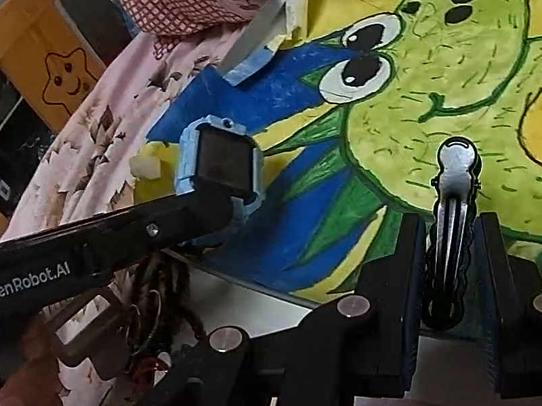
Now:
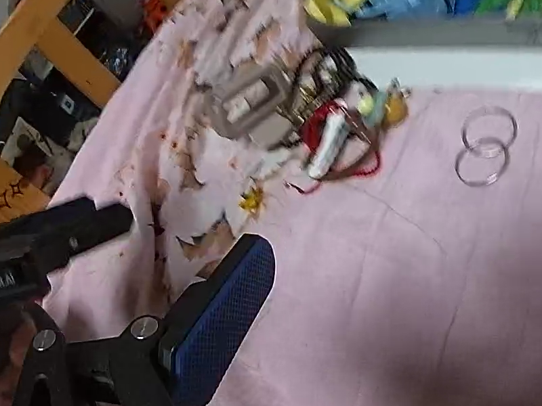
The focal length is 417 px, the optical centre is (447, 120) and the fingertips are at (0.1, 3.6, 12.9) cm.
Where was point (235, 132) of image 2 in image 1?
[70, 356]
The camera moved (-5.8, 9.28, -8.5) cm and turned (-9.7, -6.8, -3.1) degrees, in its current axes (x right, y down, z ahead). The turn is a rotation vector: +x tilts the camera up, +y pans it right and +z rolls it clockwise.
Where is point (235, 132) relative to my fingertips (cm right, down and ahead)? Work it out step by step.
In image 1: (70, 356)
Lens distortion: too large to triangulate
Depth ≈ 29.5 cm
Right of the camera ≈ -16.5 cm
Down from the camera ≈ 0.9 cm
Offset = (right, down, depth) - fingertips = (-16.5, 0.9, 29.5) - (0.1, 3.6, 12.9) = (-16.6, -2.7, 16.6) cm
Between the fingers? no
